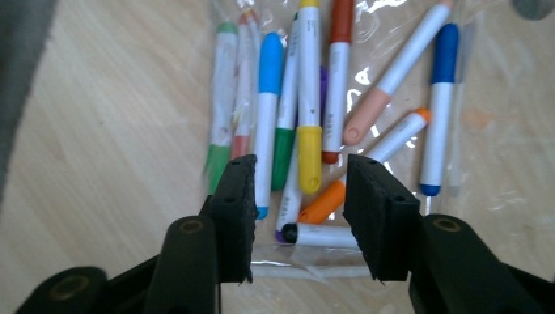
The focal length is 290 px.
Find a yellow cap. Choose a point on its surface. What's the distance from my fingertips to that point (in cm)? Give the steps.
Where the fingertips would meet: at (299, 173), depth ~ 11.2 cm
Yellow cap: at (309, 134), depth ~ 20.0 cm
Forward = object depth - fingertip depth = 20.0 - 11.2 = 8.8 cm
Right of the fingertips ~ 1.4 cm
Down from the fingertips ~ -2.3 cm
Distance = sqrt(forward**2 + right**2 + down**2) = sqrt(8.8**2 + 1.4**2 + (-2.3)**2) = 9.2 cm
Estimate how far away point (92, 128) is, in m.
0.210
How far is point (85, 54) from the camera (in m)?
0.206
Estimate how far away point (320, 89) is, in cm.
21.5
